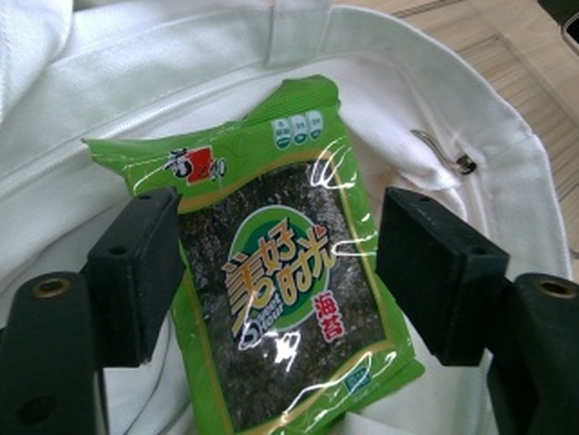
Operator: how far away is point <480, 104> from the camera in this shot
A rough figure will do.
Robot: Approximately 7 inches
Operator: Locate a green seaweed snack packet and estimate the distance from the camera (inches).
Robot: <283, 272>, 6 inches
